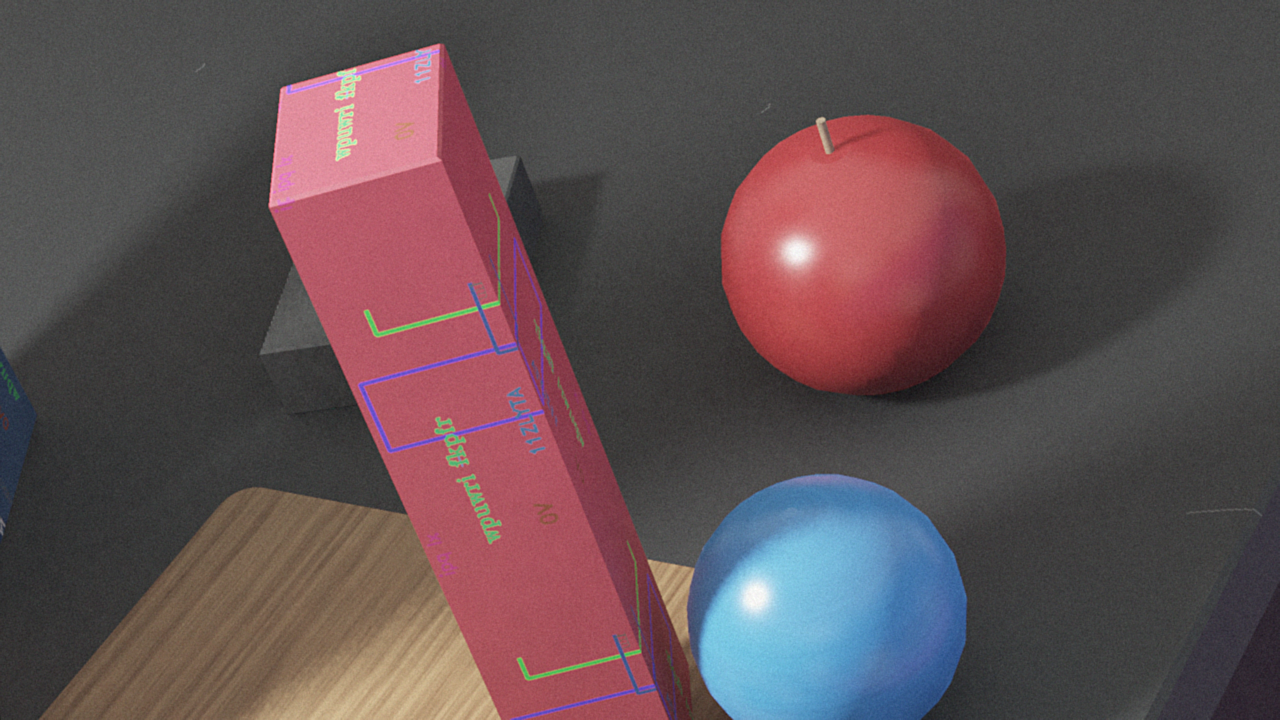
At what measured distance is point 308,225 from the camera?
0.643 meters

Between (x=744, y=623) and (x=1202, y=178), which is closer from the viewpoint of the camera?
(x=744, y=623)

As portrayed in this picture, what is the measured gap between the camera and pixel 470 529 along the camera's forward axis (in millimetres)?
695

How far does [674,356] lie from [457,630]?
116 millimetres

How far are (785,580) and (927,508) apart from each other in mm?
111

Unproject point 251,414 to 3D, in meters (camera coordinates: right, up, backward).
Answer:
(-0.117, -0.016, -0.931)

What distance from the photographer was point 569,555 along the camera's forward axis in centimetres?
70.1

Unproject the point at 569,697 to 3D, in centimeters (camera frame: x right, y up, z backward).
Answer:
(-1.7, -8.0, -72.8)

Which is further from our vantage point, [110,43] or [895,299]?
[110,43]

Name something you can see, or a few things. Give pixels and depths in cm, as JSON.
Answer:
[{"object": "ball", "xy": [826, 605], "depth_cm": 70.3}]

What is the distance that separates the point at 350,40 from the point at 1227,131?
337 millimetres

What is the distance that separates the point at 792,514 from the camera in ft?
2.348

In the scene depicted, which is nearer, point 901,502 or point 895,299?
point 901,502

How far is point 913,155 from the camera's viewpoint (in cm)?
81.7

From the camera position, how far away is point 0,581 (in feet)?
2.961

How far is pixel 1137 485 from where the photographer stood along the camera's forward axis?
0.792m

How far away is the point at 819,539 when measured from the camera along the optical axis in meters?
0.709

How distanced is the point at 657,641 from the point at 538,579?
2.09 inches
